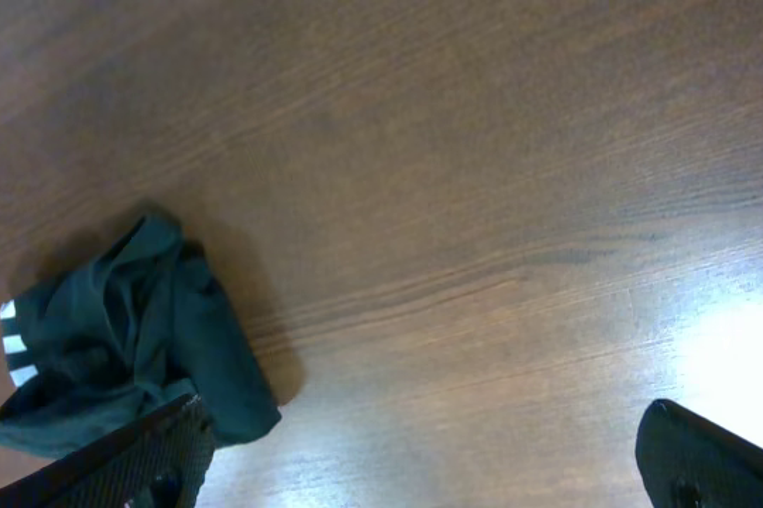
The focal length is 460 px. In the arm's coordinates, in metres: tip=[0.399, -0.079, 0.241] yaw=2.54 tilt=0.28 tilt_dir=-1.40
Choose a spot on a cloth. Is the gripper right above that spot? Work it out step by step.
Cloth: pixel (125, 339)
Going straight down, the gripper lands at: (493, 223)
Error right in the image ≈ -0.295 m
Error up in the image ≈ -0.102 m
Image right, in the arm's axes = (cos(yaw), sin(yaw)) = (cos(2.54), sin(2.54)) = (-0.824, 0.566)
Image up, in the arm's axes = (-sin(yaw), cos(yaw)) = (-0.566, -0.824)
Move = error right × image right + error up × image up = -0.295 × (-0.824, 0.566) + (-0.102) × (-0.566, -0.824) = (0.301, -0.083) m
Target = tip + move = (0.399, -0.079) + (0.301, -0.083) = (0.700, -0.162) m
Distance to move = √(0.301² + (-0.083)²) = 0.312 m
Lined up (within 0.02 m)? 0.312 ≥ 0.02, so no
